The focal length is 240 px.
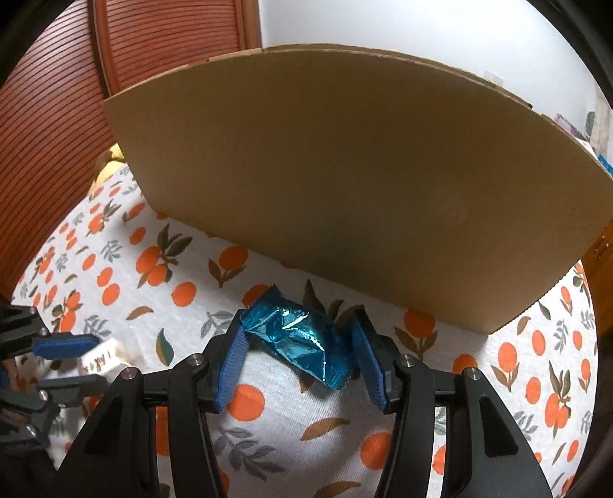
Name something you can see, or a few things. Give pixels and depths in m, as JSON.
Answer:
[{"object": "blue foil snack", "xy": [299, 343], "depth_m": 0.103}, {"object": "cardboard box", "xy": [345, 172], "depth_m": 0.080}]

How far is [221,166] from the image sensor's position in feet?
0.35

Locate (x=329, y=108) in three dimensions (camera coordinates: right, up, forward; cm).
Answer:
(0.9, 4.5, 6.2)

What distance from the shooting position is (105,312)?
13.1 centimetres

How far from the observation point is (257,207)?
121 millimetres

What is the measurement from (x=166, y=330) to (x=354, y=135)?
0.14 metres

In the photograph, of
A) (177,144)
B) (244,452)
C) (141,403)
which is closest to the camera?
(141,403)

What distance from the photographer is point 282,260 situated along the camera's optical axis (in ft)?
0.50

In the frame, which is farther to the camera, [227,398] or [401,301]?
[401,301]

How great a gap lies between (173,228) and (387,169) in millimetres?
178

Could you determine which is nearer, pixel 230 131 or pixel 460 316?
pixel 230 131

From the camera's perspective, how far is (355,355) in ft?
0.36

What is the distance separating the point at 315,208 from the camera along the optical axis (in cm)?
10.2

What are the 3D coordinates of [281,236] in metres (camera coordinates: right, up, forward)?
(-0.011, 0.010, 0.131)

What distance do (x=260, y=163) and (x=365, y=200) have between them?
0.05 m

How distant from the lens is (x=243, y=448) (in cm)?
8.4

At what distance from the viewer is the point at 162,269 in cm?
15.5

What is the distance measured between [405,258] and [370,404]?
0.244 feet
